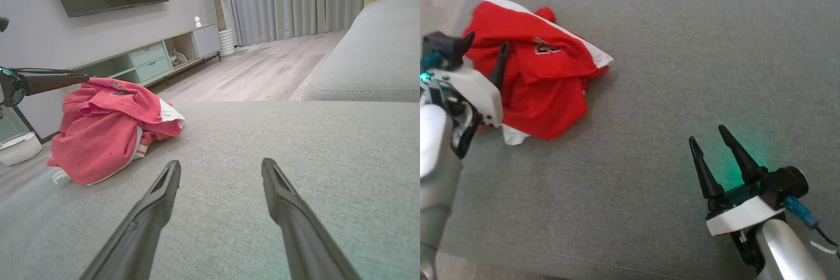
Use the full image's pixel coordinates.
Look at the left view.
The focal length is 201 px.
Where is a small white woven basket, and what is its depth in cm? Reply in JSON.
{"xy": [18, 152], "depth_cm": 150.6}
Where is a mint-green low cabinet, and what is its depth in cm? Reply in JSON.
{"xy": [149, 58], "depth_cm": 206.2}
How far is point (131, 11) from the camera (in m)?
2.168
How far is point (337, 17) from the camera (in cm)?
275.2
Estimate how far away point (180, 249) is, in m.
0.151
